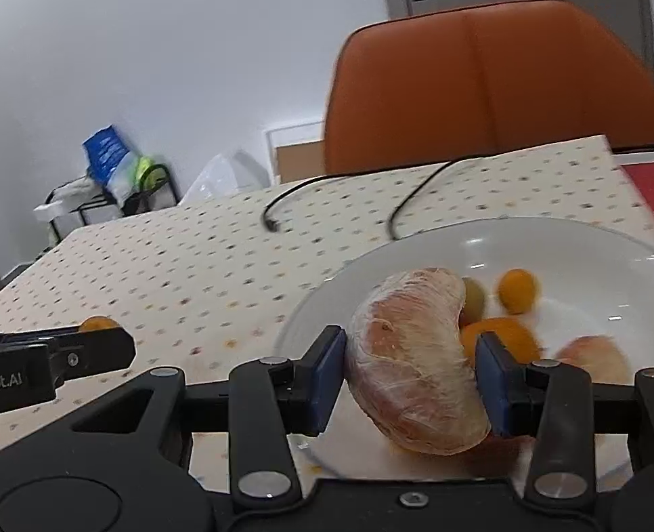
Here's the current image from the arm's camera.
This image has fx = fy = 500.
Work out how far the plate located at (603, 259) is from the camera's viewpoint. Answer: 0.257 m
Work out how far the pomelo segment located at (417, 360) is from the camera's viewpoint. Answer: 0.124 m
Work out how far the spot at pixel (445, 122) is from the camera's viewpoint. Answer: 0.640 m
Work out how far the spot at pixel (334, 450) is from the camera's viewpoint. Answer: 0.202 m
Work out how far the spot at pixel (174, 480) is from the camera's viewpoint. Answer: 0.060 m
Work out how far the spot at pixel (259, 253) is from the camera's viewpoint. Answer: 0.450 m
